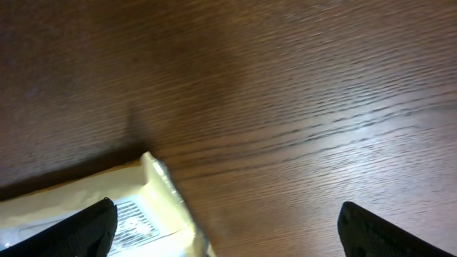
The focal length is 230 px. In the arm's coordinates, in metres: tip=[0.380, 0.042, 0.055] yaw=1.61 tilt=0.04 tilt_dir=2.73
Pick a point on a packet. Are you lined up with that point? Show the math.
Packet: pixel (158, 232)
Going straight down, the gripper lands at: (225, 143)
Error right in the image ~ -0.043 m
Error up in the image ~ -0.052 m
Image right, in the arm's axes = (cos(yaw), sin(yaw)) = (cos(1.61), sin(1.61)) = (-0.039, 0.999)
Image up, in the arm's axes = (-sin(yaw), cos(yaw)) = (-0.999, -0.039)
Move = error right * image right + error up * image up = -0.043 * (-0.039, 0.999) + (-0.052) * (-0.999, -0.039) = (0.054, -0.041) m
Goal = tip + move = (0.380, 0.042) + (0.054, -0.041) = (0.434, 0.001) m
Length of the move = sqrt(0.054**2 + (-0.041)**2) = 0.068 m
Lined up (within 0.02 m)? 0.068 >= 0.02, so no
